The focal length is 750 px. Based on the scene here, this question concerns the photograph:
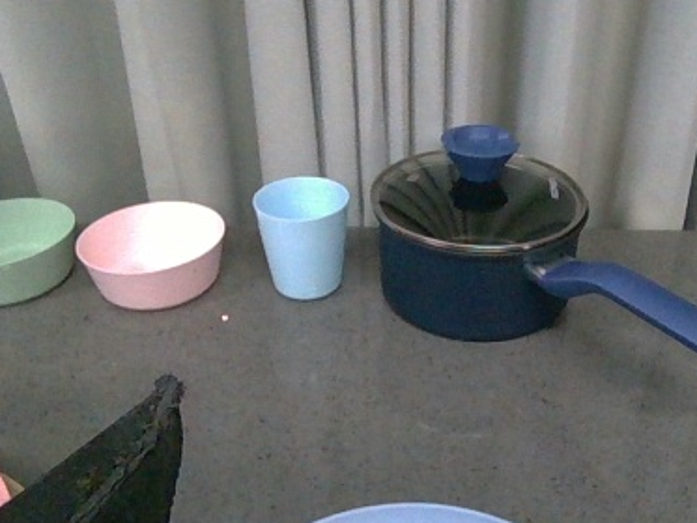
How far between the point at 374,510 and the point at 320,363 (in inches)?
6.53

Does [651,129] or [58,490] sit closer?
[58,490]

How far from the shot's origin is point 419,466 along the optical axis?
456 mm

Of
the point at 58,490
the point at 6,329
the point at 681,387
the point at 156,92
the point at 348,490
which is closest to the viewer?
the point at 58,490

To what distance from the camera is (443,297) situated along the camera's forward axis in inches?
21.45

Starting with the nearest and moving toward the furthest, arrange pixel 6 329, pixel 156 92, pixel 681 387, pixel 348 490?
pixel 348 490, pixel 681 387, pixel 6 329, pixel 156 92

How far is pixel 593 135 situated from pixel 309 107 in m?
0.268

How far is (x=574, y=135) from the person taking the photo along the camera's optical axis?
661mm

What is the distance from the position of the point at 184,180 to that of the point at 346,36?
0.673 ft

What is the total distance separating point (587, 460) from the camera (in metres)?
0.452

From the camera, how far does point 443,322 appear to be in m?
0.558

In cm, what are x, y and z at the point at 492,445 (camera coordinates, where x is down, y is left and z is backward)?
(11.7, -9.2, -46.7)

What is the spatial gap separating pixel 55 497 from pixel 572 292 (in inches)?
17.57

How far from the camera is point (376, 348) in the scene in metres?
0.557

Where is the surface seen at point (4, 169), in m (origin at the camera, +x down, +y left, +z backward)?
(-0.090, 0.331, -0.751)

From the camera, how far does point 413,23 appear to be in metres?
0.607

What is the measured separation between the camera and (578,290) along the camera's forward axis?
1.581 ft

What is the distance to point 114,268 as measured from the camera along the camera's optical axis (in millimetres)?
647

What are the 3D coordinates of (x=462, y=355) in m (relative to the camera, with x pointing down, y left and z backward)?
(0.070, -0.085, -0.546)

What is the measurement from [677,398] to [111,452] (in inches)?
19.17

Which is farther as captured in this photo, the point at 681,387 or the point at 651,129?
the point at 651,129

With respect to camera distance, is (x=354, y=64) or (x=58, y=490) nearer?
(x=58, y=490)

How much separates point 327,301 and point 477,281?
0.457ft
